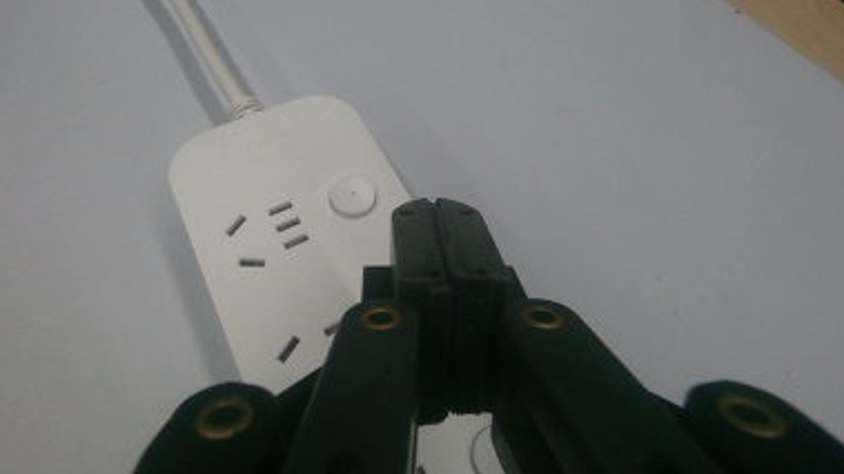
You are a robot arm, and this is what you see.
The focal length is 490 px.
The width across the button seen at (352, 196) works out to 1.4 centimetres.
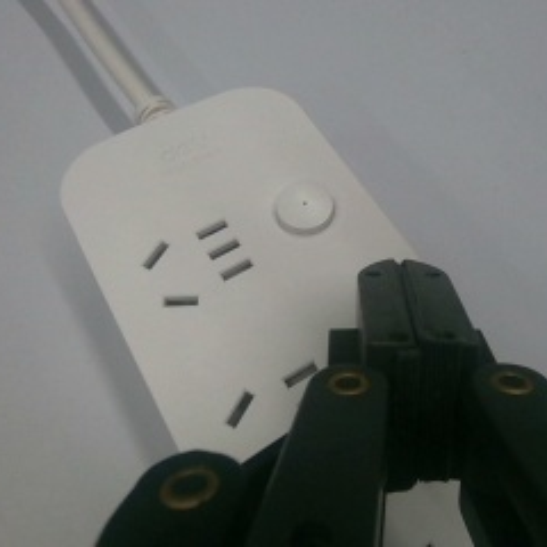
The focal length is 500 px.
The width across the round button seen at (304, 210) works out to 1.5 centimetres.
